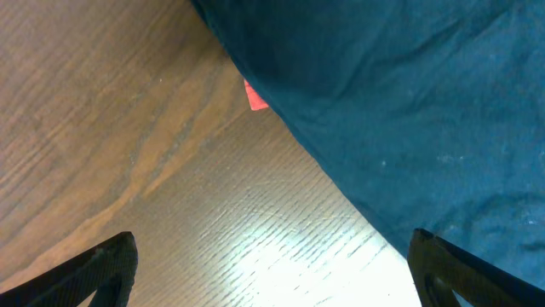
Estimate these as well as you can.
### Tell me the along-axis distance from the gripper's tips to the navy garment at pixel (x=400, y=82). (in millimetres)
134mm forward.

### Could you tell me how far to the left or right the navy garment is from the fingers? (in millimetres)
I'd say 95mm to the right.

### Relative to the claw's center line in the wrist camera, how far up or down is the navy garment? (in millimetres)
About 34mm up.

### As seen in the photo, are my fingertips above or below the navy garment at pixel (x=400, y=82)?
The fingertips appear below the navy garment at pixel (x=400, y=82) in the photo.

